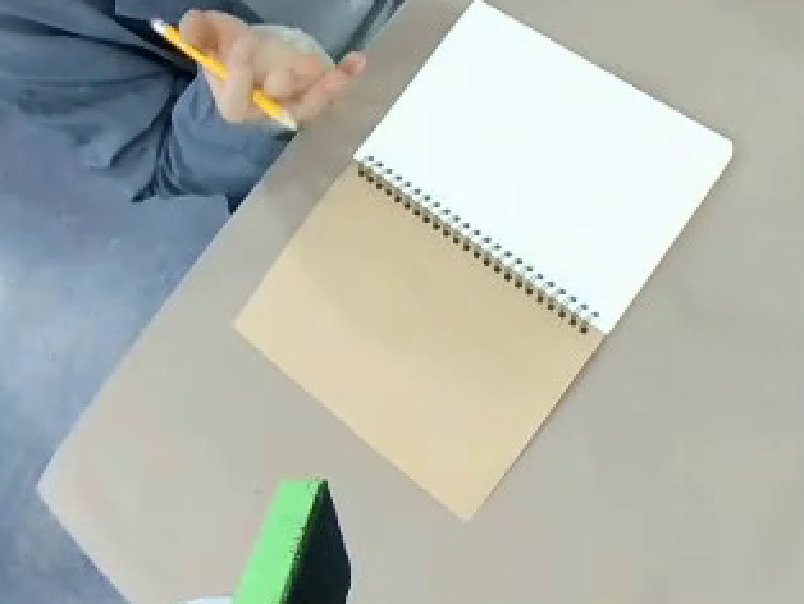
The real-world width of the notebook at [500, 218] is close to 28.0 cm.
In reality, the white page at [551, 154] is 13.0 cm wide.
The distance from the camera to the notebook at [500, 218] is 58.4 cm.
